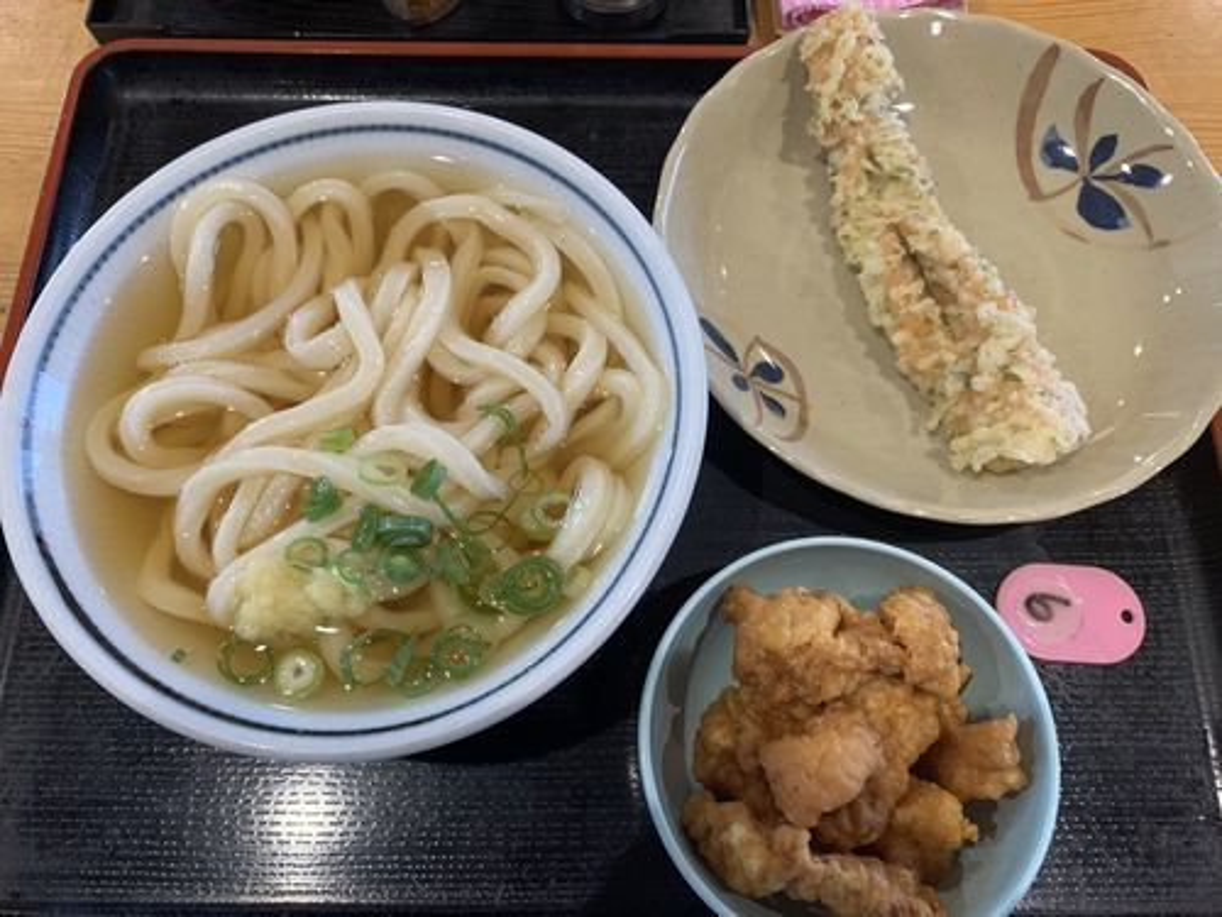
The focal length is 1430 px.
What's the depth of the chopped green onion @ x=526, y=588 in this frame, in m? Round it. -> about 0.36 meters
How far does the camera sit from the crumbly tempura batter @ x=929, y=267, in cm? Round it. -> about 46 centimeters
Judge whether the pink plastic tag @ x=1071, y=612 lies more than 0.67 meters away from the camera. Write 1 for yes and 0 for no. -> 0
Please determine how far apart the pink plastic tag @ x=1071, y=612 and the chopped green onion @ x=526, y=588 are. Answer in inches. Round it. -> about 7 inches
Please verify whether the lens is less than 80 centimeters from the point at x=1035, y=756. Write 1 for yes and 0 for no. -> 1
